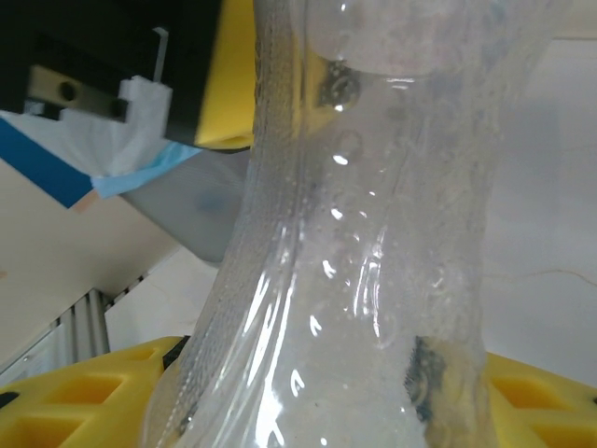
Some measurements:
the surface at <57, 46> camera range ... 10.8 cm
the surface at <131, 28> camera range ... 12.4 cm
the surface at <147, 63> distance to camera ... 13.3 cm
